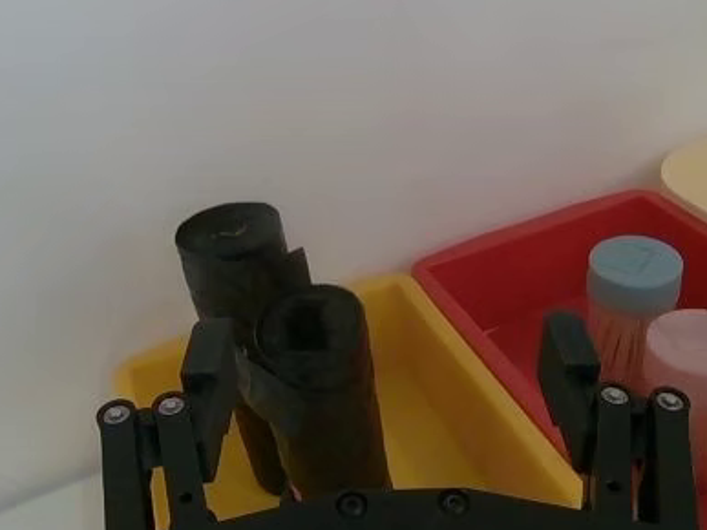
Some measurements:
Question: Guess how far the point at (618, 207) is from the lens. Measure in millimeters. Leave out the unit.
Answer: 484

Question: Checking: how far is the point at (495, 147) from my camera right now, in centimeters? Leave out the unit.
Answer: 44.9

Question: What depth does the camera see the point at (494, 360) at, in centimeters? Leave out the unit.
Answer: 37.0

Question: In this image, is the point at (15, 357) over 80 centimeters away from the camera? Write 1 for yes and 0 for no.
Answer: 0

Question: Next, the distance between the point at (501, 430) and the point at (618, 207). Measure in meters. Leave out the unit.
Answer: 0.212

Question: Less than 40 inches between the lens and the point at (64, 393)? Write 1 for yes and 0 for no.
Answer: 1

